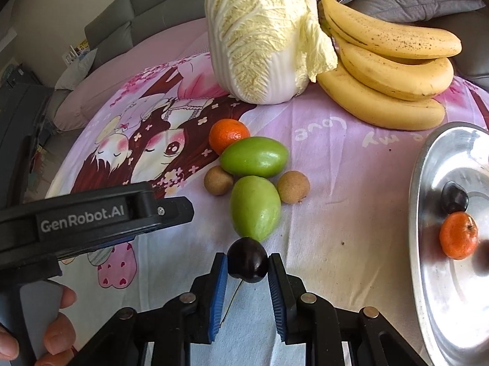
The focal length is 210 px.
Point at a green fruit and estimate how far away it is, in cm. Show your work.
Location: (262, 157)
Opposite edges: (221, 155), (287, 158)
Apparent size = sqrt((287 - 221)^2 + (158 - 155)^2) = 66 px
Real size: about 5.5 cm
Depth = focal length * real size / apparent size = 210 * 5.5 / 66 = 17.5 cm
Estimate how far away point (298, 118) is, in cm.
19.7
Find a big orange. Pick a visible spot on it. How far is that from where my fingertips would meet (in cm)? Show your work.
Where the fingertips would meet: at (246, 261), depth: about 12.9 cm
Big orange: at (227, 131), depth: about 18.0 cm
Forward = object depth - fingertip depth = 18.0 - 12.9 = 5.1 cm
Right of the fingertips: about -1.7 cm
Down from the fingertips: about -10.3 cm
Total distance = sqrt(forward^2 + right^2 + down^2) = sqrt(5.1^2 + (-1.7)^2 + (-10.3)^2) = 11.6 cm
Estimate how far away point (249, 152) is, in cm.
16.1
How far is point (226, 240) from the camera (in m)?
0.17
